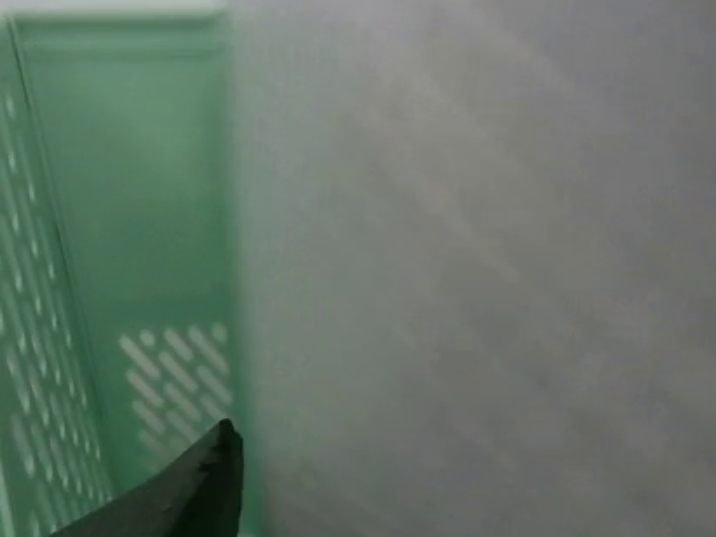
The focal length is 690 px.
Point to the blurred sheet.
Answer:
(568,342)

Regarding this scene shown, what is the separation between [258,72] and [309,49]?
0.93 inches

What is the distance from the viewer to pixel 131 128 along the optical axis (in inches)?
10.30

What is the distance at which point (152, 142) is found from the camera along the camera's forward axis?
26.6 cm

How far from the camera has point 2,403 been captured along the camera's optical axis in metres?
0.196

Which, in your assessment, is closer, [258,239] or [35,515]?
[35,515]

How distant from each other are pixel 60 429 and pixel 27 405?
0.127 feet

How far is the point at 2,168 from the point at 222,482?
147 mm

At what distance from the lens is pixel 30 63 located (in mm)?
243

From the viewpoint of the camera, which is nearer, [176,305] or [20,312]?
[20,312]

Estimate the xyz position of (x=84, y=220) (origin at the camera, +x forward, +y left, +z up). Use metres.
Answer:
(0.272, 0.108, 0.019)

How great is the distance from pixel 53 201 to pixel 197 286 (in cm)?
6.8

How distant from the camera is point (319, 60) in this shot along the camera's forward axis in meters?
0.265

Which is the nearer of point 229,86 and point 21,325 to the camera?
point 21,325

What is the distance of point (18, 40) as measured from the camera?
23.8 cm

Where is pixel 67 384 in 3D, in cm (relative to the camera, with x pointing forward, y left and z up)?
(26.2, 11.4, -4.5)

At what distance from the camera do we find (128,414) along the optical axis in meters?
0.321

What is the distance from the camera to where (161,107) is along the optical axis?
26.1cm
